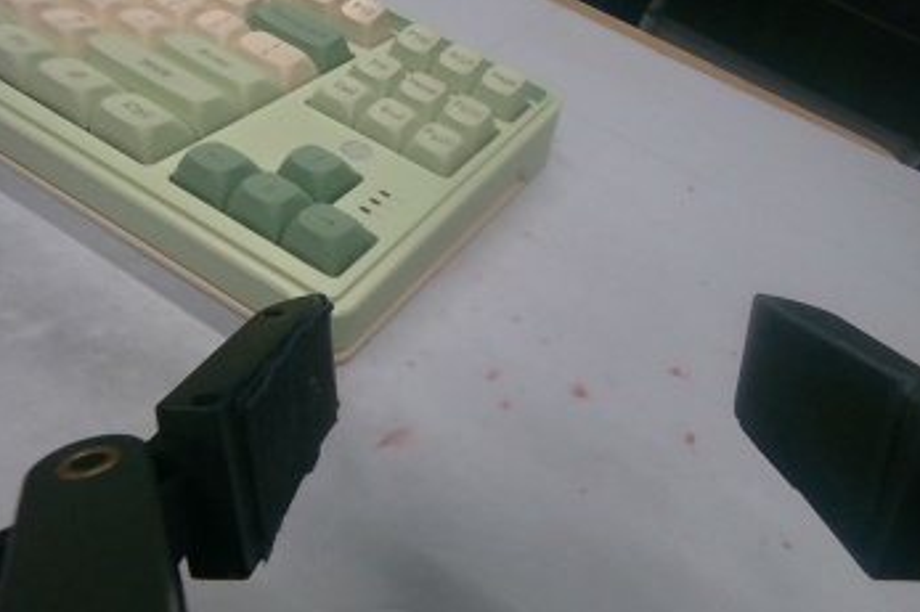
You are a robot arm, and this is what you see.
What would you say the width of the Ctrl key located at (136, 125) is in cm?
1.5
